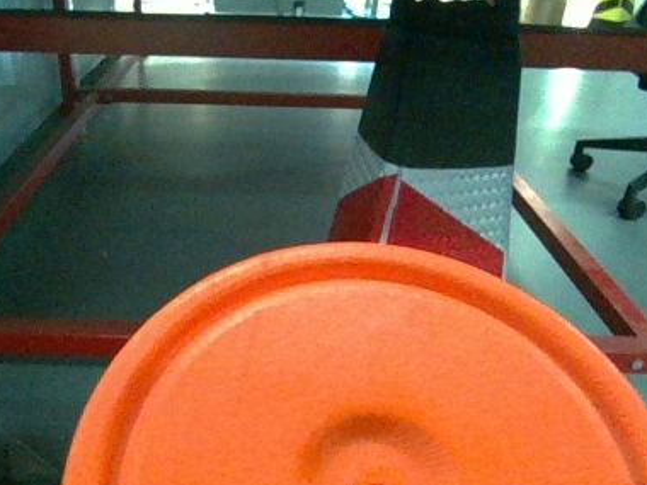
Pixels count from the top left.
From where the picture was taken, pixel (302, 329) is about 6.5 cm away.
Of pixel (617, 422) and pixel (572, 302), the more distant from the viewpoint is pixel (572, 302).
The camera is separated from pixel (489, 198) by 56.7 cm.
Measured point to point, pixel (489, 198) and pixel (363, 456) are 52.1 cm apart.
